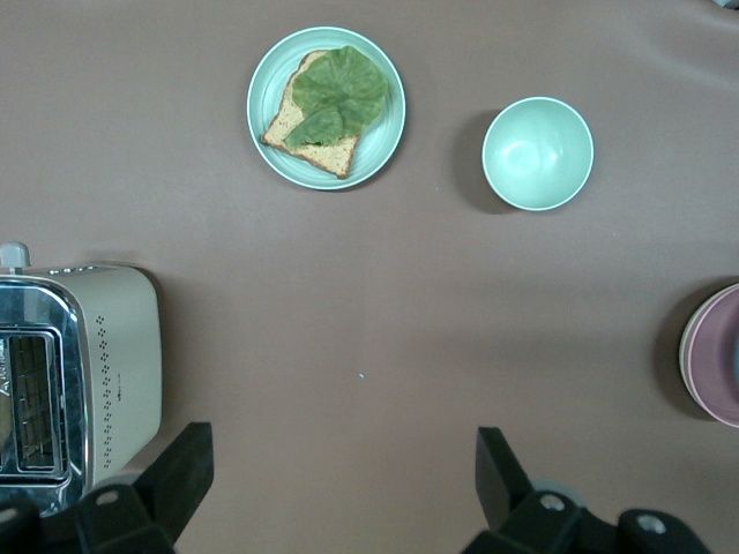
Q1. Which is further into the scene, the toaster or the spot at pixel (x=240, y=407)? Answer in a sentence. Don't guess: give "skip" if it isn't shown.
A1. In terms of distance to the camera, between the toaster and the spot at pixel (x=240, y=407) the larger belongs to the spot at pixel (x=240, y=407).

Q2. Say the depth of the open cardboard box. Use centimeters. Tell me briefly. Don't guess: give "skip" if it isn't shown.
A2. skip

